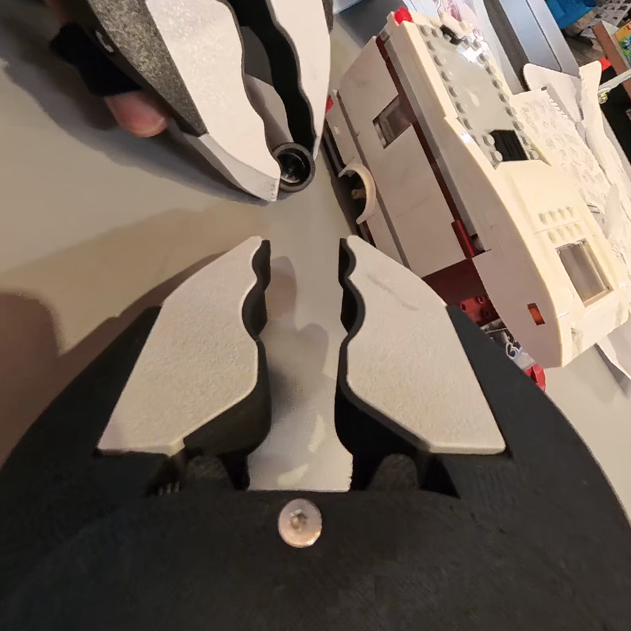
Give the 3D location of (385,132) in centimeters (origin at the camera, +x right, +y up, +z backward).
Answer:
(3.4, 8.9, -16.8)

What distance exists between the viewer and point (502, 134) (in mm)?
152

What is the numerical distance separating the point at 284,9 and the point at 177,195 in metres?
0.084

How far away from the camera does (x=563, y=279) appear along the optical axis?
14.0 centimetres

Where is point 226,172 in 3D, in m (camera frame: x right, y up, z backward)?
(-0.037, 0.060, -0.146)

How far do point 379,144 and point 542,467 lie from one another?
0.154 meters

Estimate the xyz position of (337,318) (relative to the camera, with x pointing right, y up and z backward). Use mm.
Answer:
(11, 1, -185)

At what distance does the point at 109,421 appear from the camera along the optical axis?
0.069 meters

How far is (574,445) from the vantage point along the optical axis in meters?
0.068

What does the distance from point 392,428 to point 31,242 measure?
135mm

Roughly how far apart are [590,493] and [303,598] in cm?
4.6

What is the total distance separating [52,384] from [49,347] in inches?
0.48

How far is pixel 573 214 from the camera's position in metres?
0.158

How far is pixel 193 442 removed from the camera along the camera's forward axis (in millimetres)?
67

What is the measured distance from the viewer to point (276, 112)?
19.3 cm

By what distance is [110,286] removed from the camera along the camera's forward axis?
5.40 inches

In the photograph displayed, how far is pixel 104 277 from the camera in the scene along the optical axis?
0.137m

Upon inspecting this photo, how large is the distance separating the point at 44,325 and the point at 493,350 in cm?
13.7
